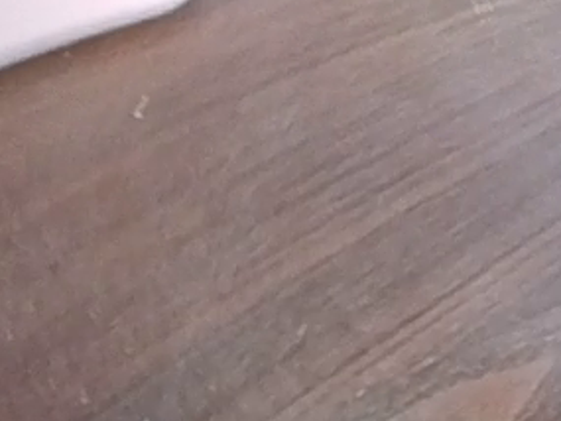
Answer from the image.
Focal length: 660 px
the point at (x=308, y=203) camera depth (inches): 6.5
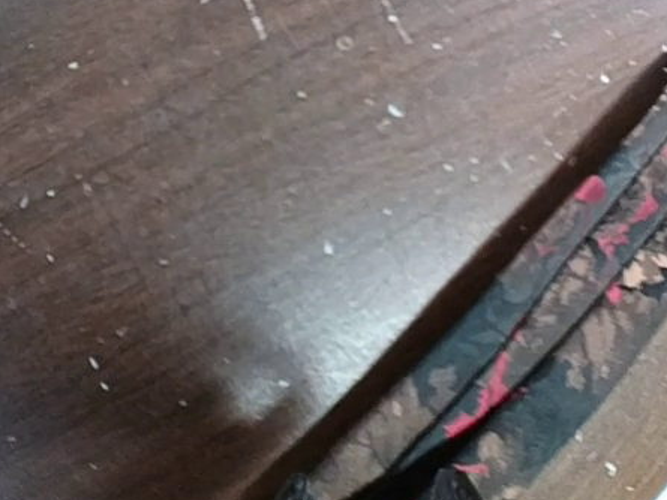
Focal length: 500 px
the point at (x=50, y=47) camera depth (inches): 3.7
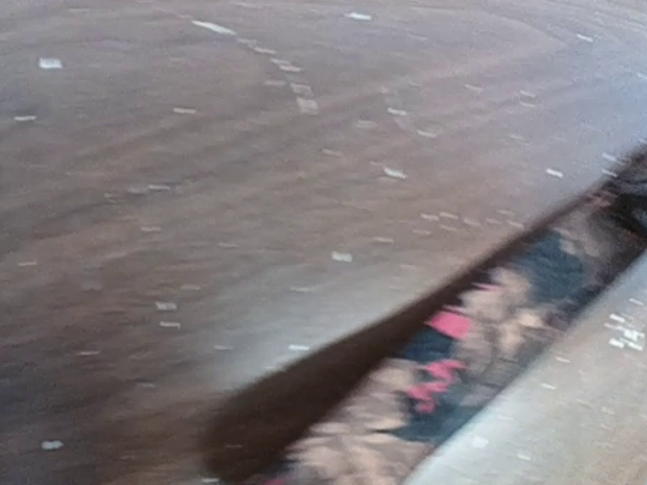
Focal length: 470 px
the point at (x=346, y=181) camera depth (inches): 6.7
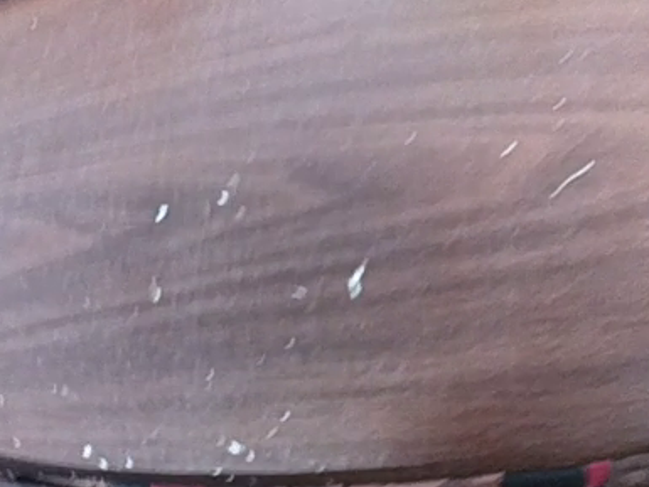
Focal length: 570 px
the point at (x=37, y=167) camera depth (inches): 7.8
